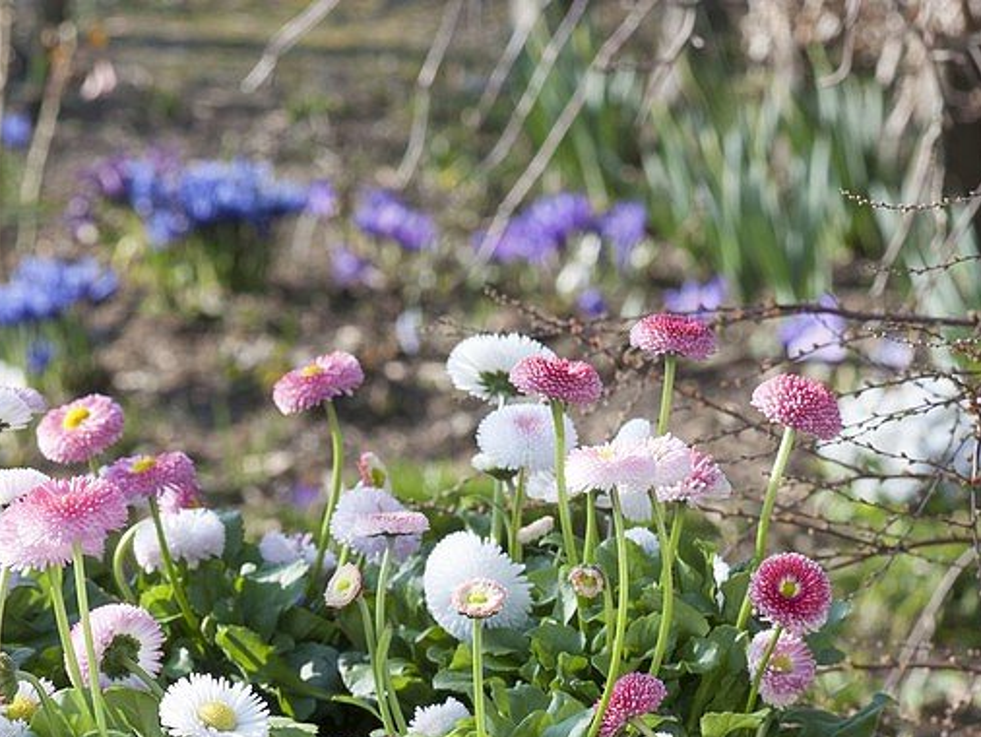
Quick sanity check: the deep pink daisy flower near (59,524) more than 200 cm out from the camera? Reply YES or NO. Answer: NO
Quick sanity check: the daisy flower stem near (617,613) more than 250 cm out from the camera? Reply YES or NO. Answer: NO
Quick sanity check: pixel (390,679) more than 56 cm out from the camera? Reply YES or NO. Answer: YES
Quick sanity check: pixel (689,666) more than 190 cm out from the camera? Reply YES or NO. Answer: NO
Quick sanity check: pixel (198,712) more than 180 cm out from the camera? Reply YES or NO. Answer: NO
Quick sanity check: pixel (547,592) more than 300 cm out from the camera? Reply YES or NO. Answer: NO
